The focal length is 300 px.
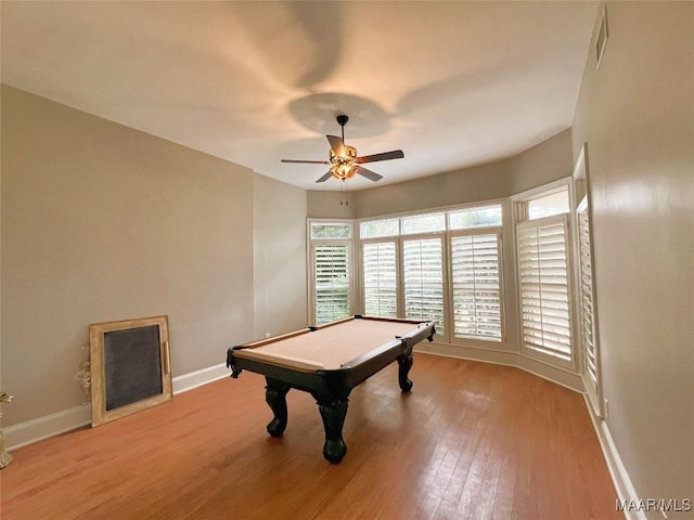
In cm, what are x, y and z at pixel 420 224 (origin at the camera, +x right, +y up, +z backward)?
(129, 62, -527)

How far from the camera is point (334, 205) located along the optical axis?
19.5 ft

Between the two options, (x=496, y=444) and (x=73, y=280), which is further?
(x=73, y=280)

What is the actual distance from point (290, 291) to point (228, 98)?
3319mm

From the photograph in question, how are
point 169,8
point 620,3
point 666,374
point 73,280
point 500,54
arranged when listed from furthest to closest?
point 73,280 → point 500,54 → point 169,8 → point 620,3 → point 666,374

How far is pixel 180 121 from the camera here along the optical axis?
10.4 feet

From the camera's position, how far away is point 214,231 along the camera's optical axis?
162 inches

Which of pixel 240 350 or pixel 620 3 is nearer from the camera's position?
pixel 620 3

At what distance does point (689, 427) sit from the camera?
3.26 ft

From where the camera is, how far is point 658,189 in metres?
1.15

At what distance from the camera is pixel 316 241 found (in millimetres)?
5781

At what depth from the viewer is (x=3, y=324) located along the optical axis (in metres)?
2.47

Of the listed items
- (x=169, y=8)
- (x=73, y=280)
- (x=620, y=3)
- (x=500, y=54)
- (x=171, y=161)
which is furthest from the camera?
(x=171, y=161)

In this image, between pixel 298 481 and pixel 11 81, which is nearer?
pixel 298 481

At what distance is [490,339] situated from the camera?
4.47m

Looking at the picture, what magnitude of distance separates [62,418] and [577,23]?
5142 mm

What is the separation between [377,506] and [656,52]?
255 centimetres

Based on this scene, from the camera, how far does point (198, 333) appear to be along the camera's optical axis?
3885mm

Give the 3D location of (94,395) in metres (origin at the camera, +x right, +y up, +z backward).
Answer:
(-2.40, -1.30, -2.86)

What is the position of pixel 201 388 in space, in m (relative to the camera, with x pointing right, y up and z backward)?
(-1.83, -1.61, -3.76)

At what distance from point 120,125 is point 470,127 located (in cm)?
382

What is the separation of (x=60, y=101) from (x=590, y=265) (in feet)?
16.3

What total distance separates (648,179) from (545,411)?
2.56m
